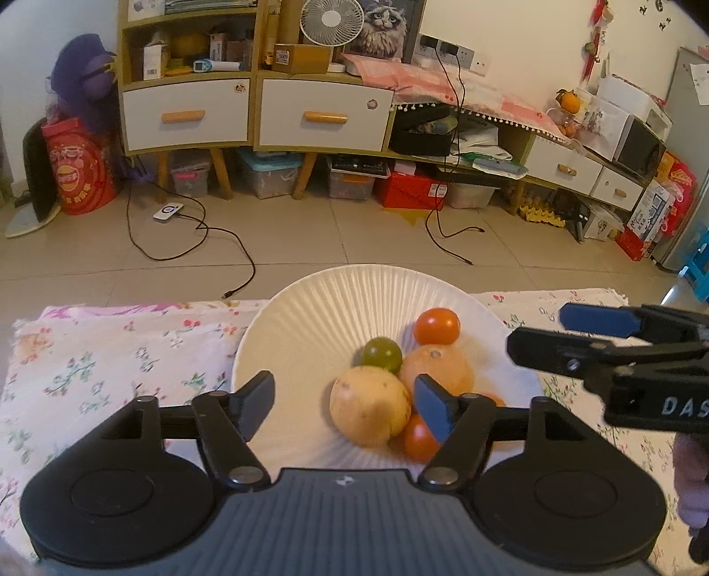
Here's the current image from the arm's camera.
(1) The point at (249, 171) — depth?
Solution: 95.6 centimeters
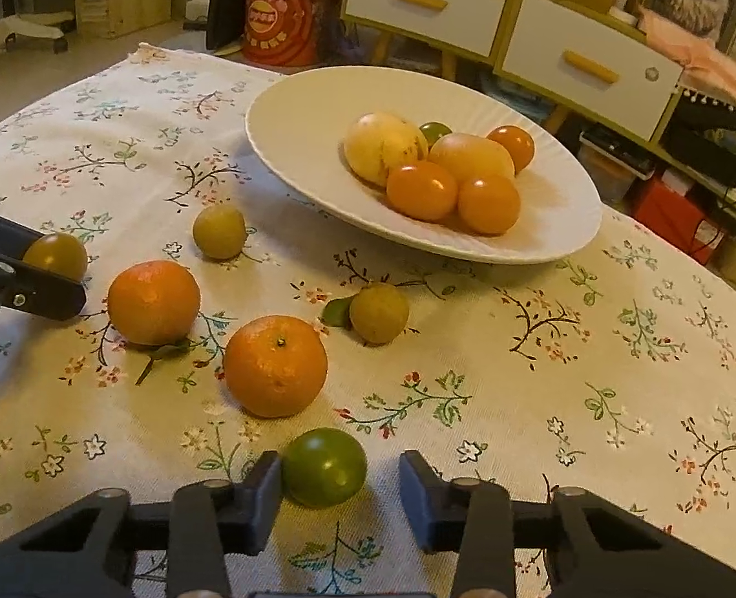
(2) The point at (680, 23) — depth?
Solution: 85.4 centimeters
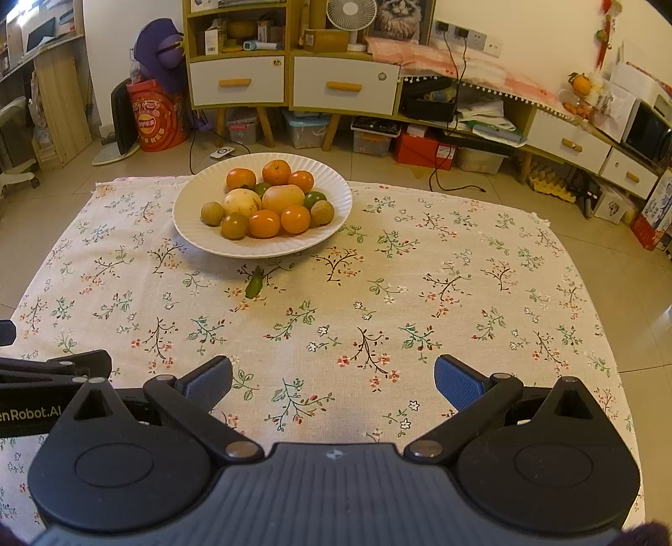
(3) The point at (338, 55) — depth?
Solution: 84.3 centimeters
